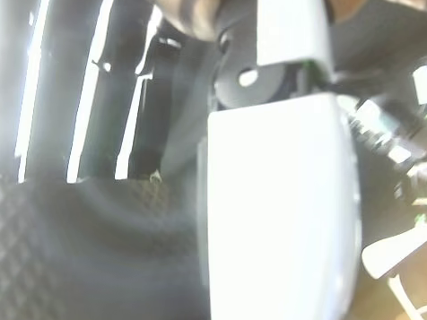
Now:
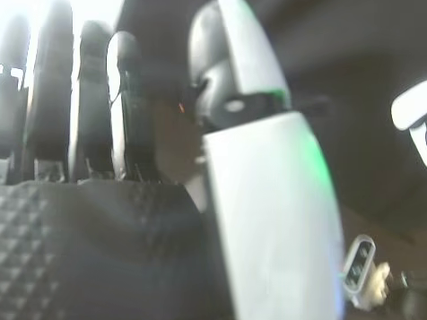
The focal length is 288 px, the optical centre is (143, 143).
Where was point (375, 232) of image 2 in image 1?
out of view
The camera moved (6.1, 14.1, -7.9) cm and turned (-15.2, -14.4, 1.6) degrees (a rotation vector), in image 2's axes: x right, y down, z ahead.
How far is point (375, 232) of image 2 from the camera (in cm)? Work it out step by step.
Match in image 1: out of view, so can't triangulate
Estimated depth ≈ 70.4 cm
